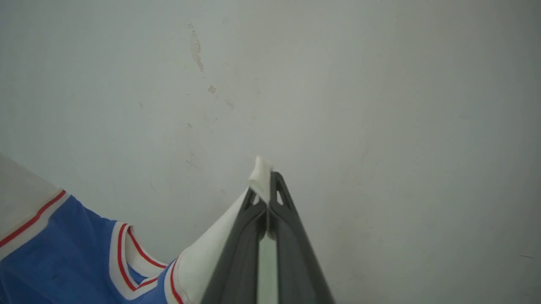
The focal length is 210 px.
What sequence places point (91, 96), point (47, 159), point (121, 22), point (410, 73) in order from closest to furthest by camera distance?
point (410, 73) → point (121, 22) → point (91, 96) → point (47, 159)

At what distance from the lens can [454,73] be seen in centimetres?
35.9

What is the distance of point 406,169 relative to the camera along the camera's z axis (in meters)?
0.423

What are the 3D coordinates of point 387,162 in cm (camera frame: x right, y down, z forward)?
(24.5, 2.3, 42.5)

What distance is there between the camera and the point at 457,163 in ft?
1.317

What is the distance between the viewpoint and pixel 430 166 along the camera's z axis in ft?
1.355

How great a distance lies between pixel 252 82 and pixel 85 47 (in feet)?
1.307

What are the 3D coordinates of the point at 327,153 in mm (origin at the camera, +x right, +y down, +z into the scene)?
(125, 5, 442)

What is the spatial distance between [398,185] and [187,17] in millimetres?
551

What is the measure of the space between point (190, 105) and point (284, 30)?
0.248 m

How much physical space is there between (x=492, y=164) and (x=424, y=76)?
0.741ft

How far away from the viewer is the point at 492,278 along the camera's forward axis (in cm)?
47.2

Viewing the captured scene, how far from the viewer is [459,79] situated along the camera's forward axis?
0.360 metres

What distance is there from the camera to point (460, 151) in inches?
15.52

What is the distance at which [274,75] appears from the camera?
1.356 ft

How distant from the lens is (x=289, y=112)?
16.93 inches

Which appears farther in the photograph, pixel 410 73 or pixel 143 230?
pixel 143 230

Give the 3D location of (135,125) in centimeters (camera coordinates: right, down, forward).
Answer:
(-31.5, -6.3, 49.5)

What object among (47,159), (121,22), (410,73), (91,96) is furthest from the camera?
(47,159)

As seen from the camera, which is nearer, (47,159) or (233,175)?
(233,175)

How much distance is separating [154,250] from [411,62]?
0.815 meters

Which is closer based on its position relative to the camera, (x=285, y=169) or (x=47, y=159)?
(x=285, y=169)

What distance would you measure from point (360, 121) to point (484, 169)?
0.867 ft
